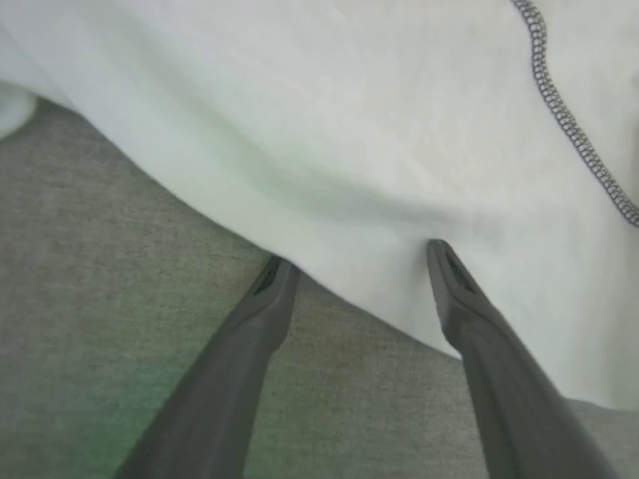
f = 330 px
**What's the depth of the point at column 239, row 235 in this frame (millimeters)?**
92 millimeters.

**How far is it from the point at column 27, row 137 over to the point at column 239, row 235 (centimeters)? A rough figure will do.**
6 centimeters.

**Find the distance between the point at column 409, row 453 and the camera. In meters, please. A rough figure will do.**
0.09 meters.

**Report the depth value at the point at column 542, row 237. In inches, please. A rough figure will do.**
4 inches.

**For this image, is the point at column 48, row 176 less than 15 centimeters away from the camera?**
Yep.

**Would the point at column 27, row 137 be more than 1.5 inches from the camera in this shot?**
Yep.

